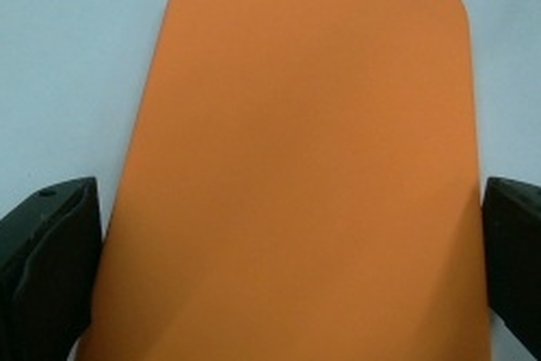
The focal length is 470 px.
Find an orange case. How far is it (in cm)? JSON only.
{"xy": [284, 344], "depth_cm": 7.7}
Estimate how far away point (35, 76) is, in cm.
12.1
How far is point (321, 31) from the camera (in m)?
0.103
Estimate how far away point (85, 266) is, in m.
0.081
